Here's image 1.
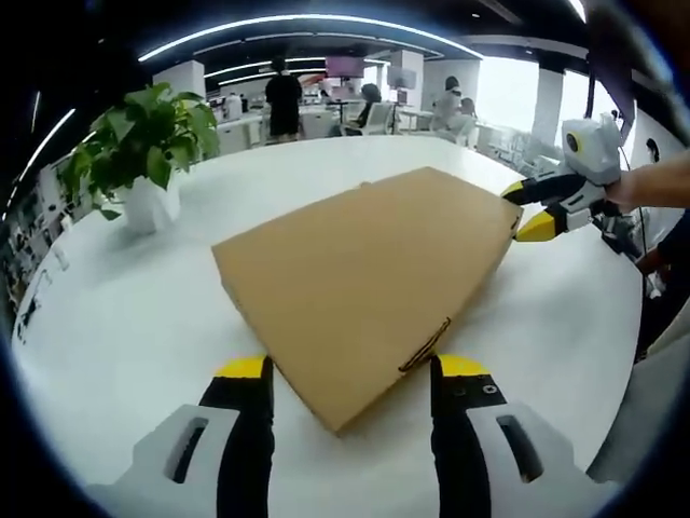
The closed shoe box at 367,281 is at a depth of 0.4 ft.
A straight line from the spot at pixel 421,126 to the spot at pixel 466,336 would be 14.1 ft long.
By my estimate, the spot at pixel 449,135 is 7.9 ft from the camera.
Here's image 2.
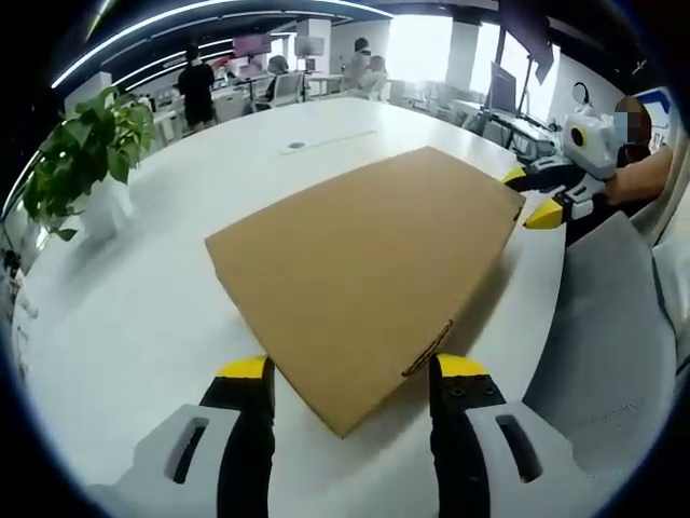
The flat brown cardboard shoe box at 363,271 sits 0.4 ft from the camera.
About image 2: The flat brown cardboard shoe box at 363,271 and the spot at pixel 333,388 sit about 0.2 ft from each other.
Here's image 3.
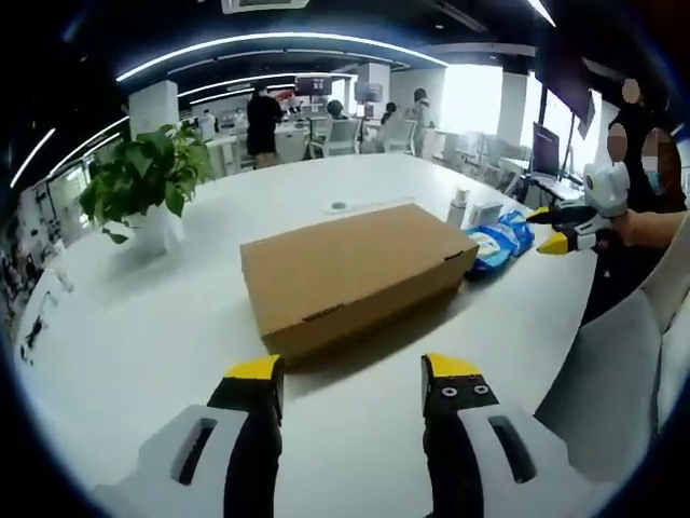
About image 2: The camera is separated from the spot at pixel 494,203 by 0.6 ft.
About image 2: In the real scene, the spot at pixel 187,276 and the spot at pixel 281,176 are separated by 0.8 ft, point to point.
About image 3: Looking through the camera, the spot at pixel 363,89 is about 9.8 ft away.
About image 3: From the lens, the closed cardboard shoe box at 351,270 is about 0.8 ft away.
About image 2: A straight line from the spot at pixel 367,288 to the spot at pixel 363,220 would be 0.2 ft long.
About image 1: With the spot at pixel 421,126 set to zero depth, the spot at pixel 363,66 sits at -3.5 ft.
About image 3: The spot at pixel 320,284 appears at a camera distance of 0.7 ft.
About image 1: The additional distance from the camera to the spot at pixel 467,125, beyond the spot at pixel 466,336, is 7.0 ft.
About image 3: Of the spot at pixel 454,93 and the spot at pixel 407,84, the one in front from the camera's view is the spot at pixel 454,93.
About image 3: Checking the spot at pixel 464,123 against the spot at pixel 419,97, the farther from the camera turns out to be the spot at pixel 464,123.
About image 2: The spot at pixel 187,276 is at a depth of 0.7 ft.
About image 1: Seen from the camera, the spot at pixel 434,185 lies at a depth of 0.8 ft.
